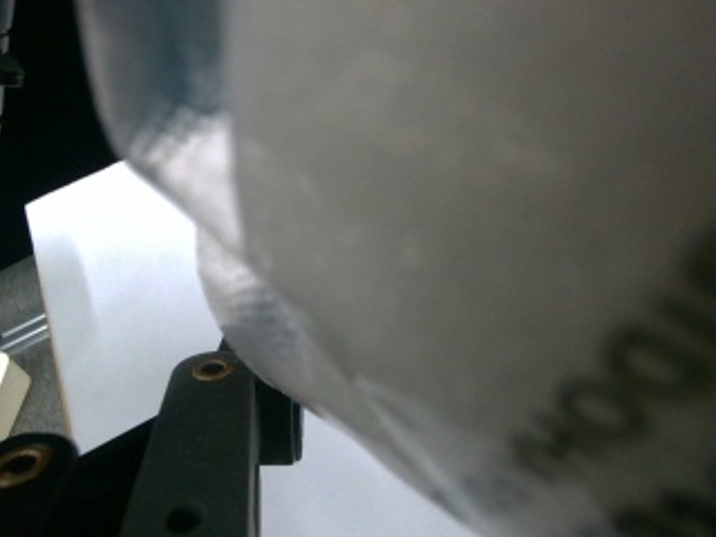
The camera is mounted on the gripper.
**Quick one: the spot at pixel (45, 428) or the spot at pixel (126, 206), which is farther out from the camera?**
the spot at pixel (45, 428)

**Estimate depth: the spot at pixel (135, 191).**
around 34.1 centimetres

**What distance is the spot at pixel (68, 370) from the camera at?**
around 25.2 centimetres

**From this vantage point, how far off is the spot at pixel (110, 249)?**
around 30.6 centimetres

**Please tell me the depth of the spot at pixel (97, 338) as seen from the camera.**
around 26.3 centimetres

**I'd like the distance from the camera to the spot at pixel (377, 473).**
around 19.9 centimetres

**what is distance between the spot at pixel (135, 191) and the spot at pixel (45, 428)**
around 90.1 centimetres

